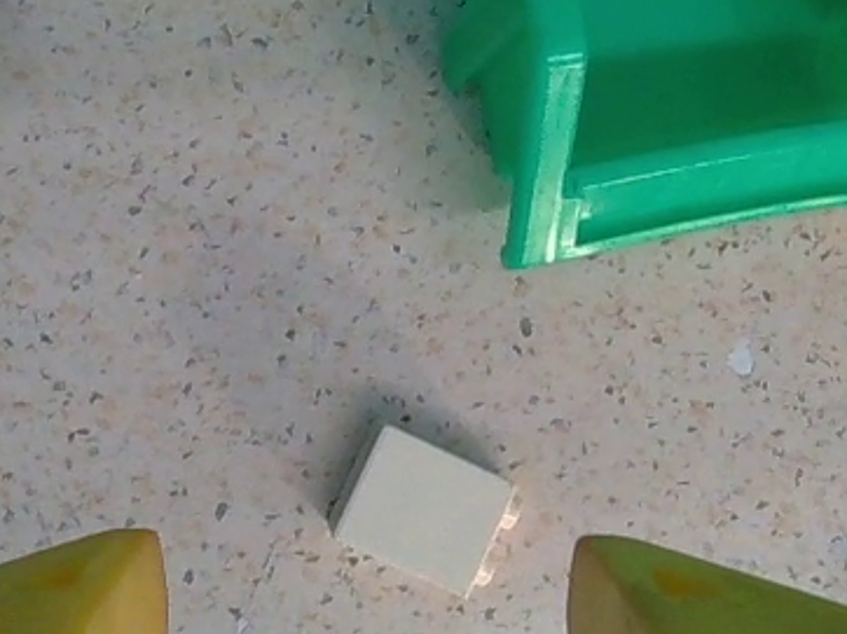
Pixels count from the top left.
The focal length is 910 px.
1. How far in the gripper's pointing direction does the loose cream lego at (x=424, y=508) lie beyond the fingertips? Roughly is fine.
11 centimetres
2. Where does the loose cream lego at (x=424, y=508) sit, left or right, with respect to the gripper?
right
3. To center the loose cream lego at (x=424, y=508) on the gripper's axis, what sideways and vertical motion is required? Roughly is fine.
right: 1 centimetre, down: 9 centimetres
